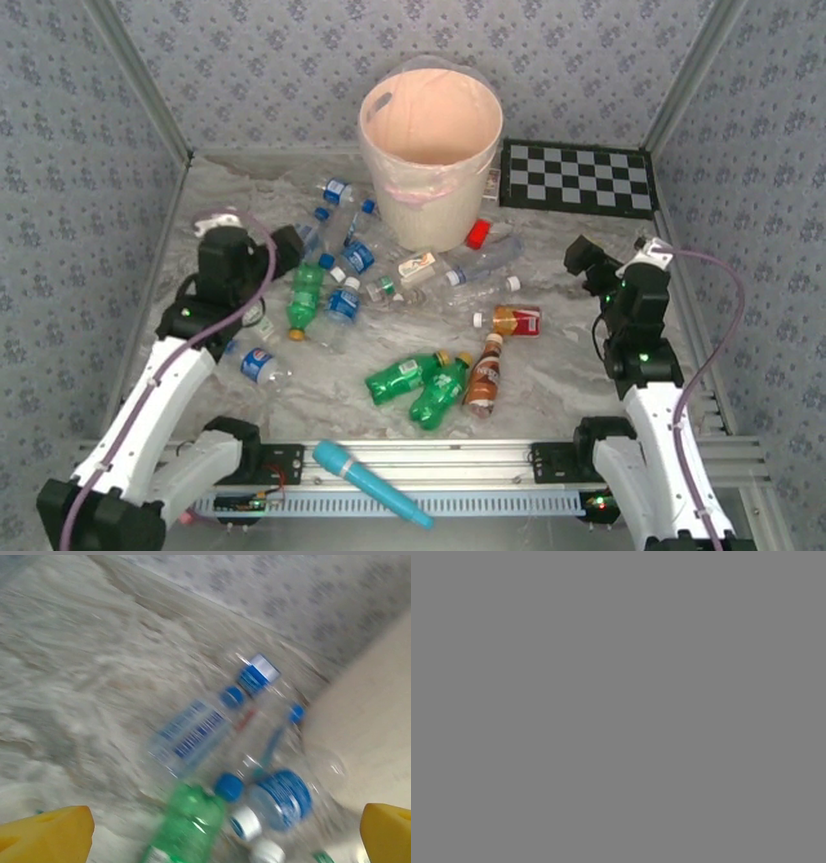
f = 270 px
How much more forward travel do the fingers need to be level with the green bottle near column 180, row 835?
A: 0.297 metres
B: 0.106 metres
C: 0.177 metres
B
How far must the end effector travel sideways and vertically to aim directly at the green bottle near column 180, row 835?
A: 0.040 metres to the right; 0.130 metres up
B: 0.040 metres to the left; 0.130 metres up
C: 0.040 metres to the right; 0.130 metres down
D: 0.040 metres to the left; 0.130 metres down
D
